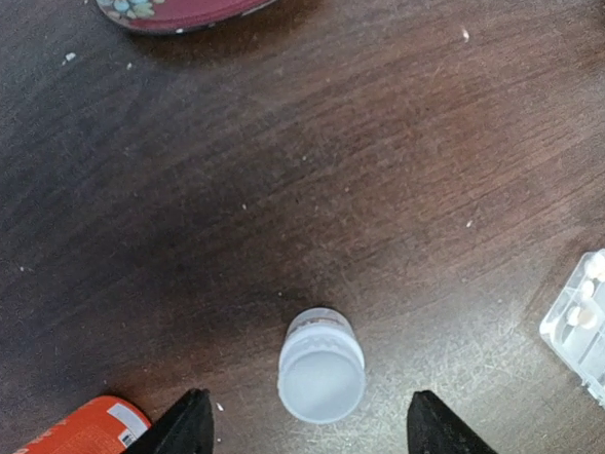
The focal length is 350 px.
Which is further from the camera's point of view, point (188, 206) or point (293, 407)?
point (188, 206)

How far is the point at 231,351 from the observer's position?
0.16m

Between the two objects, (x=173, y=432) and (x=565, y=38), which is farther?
(x=565, y=38)

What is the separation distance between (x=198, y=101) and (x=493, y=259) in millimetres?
177

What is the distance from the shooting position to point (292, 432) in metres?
0.16

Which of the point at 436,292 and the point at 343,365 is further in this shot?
the point at 436,292

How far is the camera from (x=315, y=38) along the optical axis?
171 mm

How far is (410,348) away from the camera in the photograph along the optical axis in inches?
6.32

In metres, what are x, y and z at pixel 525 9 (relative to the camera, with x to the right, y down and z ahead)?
(0.149, -0.147, 0.168)

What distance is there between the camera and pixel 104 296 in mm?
168

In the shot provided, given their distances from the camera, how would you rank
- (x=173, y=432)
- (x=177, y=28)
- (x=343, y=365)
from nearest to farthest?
(x=173, y=432), (x=343, y=365), (x=177, y=28)

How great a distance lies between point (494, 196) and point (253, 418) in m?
0.17

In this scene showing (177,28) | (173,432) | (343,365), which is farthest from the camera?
(177,28)

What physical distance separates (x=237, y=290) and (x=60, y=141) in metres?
0.15

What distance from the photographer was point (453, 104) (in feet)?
0.55

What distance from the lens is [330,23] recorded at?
0.562ft

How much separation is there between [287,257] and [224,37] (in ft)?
0.42

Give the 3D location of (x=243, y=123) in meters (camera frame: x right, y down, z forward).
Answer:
(-0.030, -0.053, 0.170)

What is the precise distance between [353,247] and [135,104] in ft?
0.47

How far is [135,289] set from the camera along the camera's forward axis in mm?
168

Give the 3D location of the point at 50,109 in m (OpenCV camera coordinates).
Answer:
(-0.164, -0.077, 0.176)

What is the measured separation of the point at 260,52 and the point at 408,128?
89 mm

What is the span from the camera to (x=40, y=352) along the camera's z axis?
168 millimetres
